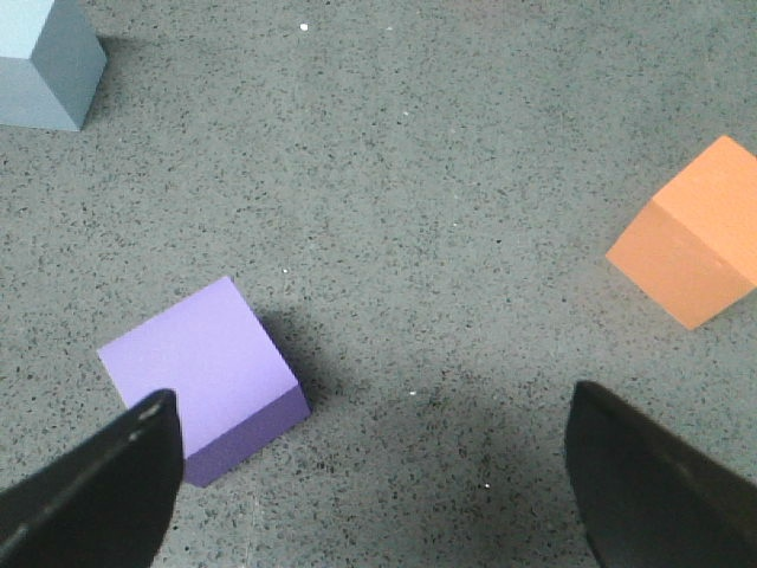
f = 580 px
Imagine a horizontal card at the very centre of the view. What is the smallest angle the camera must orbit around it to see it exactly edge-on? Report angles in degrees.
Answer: around 66°
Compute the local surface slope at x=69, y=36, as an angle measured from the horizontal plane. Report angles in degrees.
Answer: around 89°
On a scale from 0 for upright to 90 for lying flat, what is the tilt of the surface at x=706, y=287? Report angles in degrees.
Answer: around 1°
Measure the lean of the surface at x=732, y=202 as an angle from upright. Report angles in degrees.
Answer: around 88°
